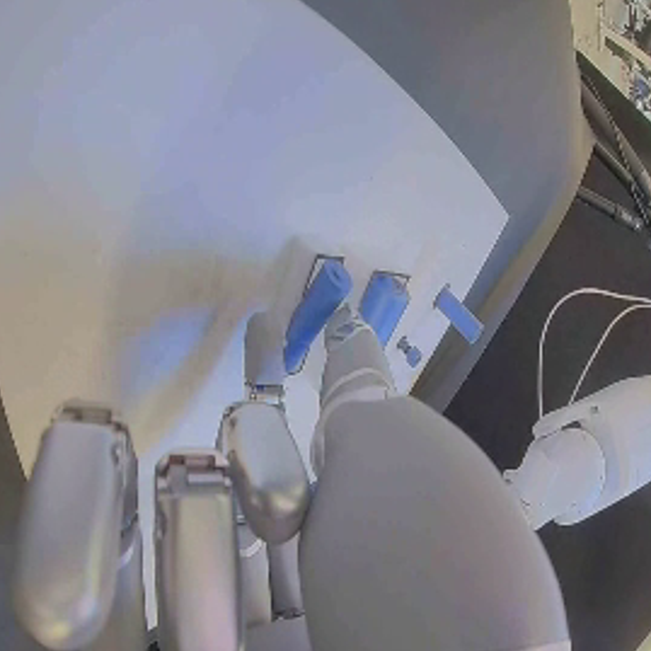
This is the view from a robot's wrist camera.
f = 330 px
The range from the camera to the point at (441, 204) is 21 cm.
The estimated depth of the point at (349, 153) from the camera is 13 cm.
The distance between the lens and the point at (407, 163) is 16 cm.
Between the point at (211, 286) and the point at (386, 298), the one closer to the camera is the point at (211, 286).
The range from the camera to the point at (507, 192) is 28 cm.
Along the camera's viewing axis, the point at (199, 412) is 15 cm out.
The vector from the point at (386, 298) to the point at (199, 412) has a length of 10 cm.
